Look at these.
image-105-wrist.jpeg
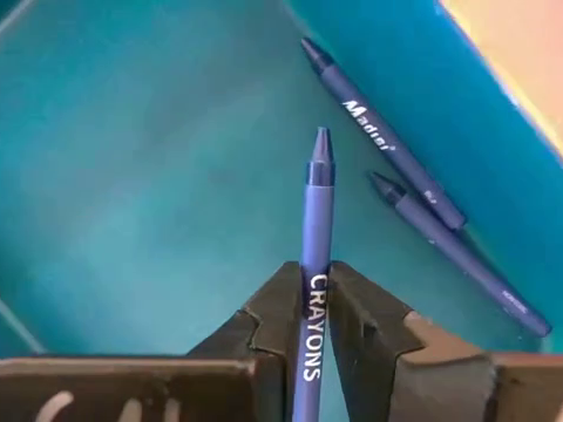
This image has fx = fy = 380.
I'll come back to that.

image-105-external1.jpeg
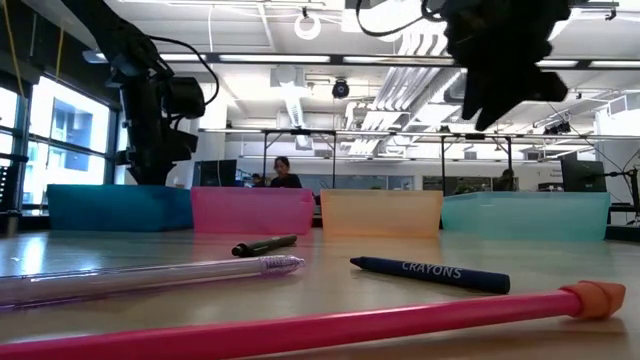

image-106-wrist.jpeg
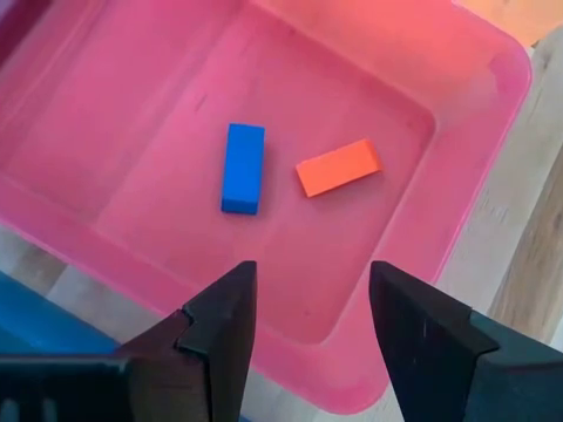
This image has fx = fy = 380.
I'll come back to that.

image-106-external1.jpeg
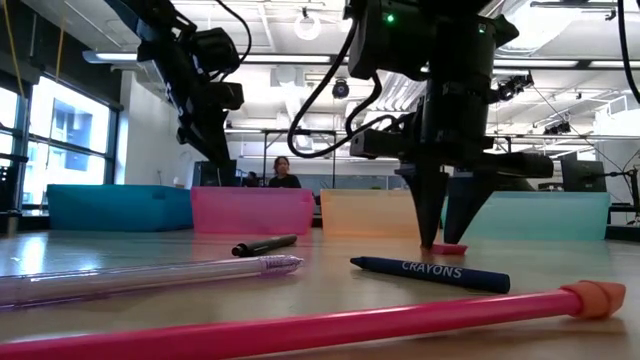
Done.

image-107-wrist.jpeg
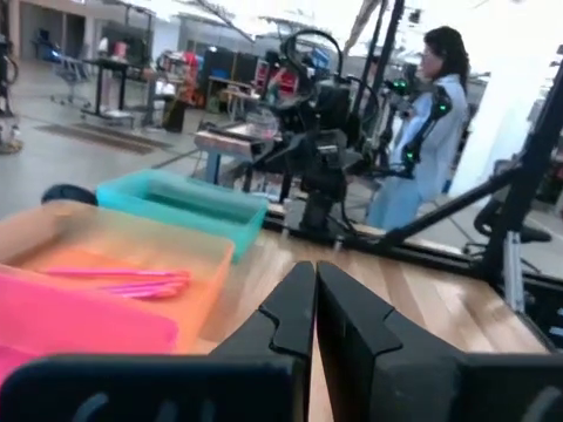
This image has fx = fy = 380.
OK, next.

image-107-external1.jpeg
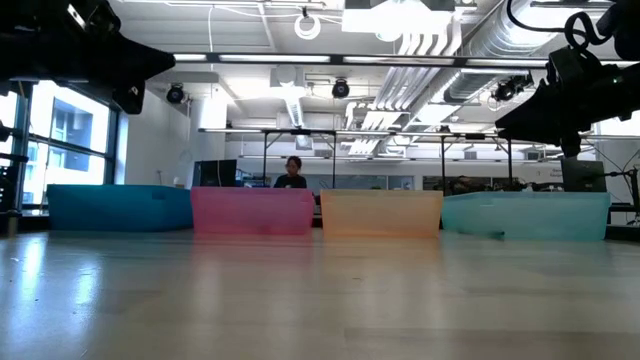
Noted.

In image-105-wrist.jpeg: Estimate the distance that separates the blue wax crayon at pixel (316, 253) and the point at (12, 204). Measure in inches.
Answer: Estimated: 5.2 in.
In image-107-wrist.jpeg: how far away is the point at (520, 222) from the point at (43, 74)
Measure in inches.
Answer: 247.1 in
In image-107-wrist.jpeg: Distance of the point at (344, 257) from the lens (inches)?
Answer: 27.9 in, roughly.
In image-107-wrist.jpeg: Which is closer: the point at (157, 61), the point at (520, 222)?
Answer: The point at (520, 222).
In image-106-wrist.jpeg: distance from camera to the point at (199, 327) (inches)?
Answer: Close to 2.6 in.
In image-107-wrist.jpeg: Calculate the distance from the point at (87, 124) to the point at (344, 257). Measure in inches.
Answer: Straight line: 210.9 in.
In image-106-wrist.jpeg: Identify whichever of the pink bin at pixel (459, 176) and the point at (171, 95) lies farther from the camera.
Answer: The point at (171, 95), it's more distant.
